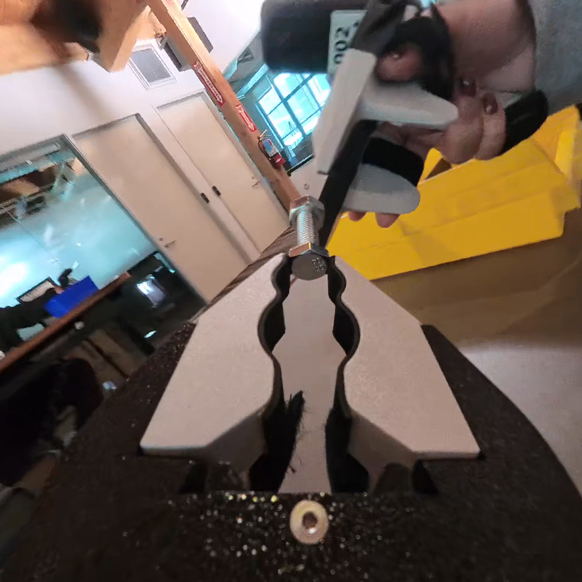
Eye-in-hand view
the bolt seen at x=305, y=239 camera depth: 6 in.
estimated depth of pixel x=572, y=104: 8 in.
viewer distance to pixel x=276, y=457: 11 in.
